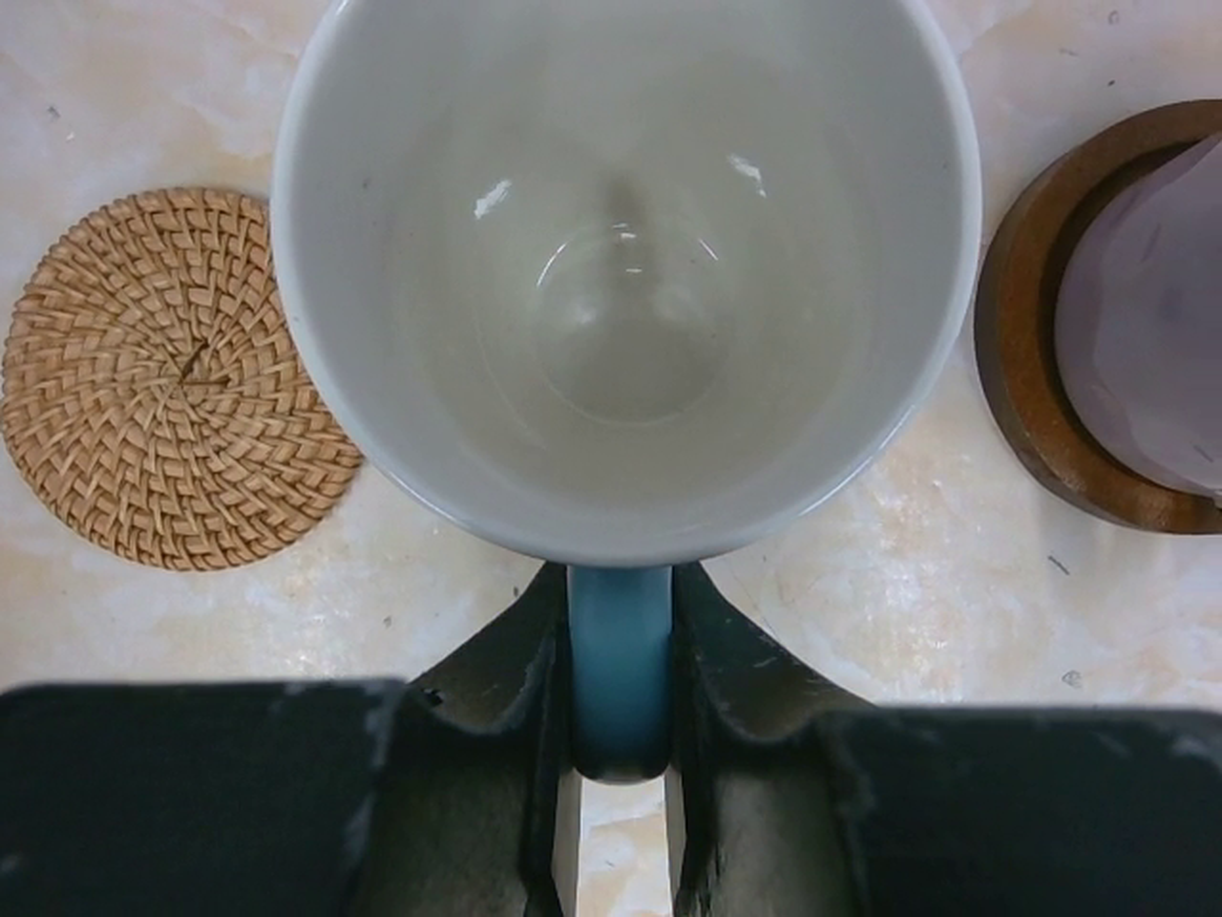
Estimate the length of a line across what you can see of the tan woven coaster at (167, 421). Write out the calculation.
Physical span: about 9.7 cm
Edges: (93, 215), (228, 566)
Span in pixels = sqrt((228 - 93)^2 + (566 - 215)^2) = 376 px
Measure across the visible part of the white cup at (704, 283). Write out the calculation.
Physical span: about 7.7 cm
Edges: (279, 283), (970, 283)
Span in pixels = 970 - 279 = 691 px
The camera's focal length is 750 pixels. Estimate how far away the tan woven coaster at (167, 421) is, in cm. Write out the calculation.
Distance = focal length * physical span / span in pixels = 750 * 9.7 / 376 = 19.3 cm
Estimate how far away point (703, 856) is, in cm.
6.8
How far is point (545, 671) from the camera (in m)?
0.083
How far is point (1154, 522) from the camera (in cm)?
18.7
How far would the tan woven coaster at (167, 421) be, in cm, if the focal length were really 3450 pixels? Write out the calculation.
Distance = focal length * physical span / span in pixels = 3450 * 9.7 / 376 = 89.0 cm
